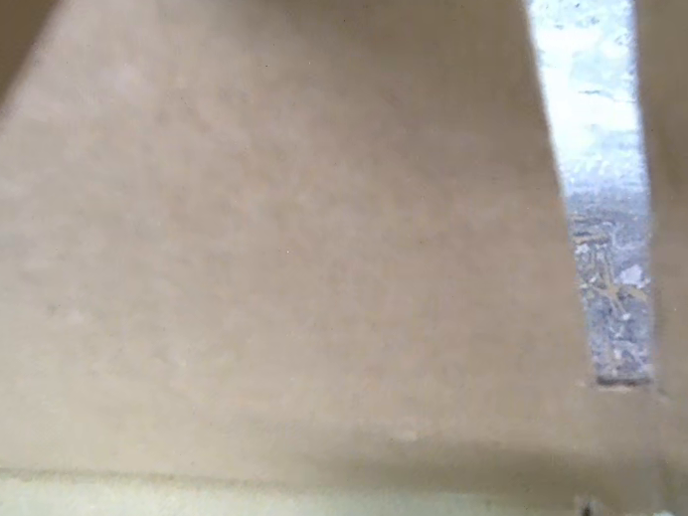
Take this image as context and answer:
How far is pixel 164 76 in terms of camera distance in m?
0.06

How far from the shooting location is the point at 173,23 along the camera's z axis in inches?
2.18

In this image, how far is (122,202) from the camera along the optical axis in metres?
0.07

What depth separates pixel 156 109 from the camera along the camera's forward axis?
62 millimetres
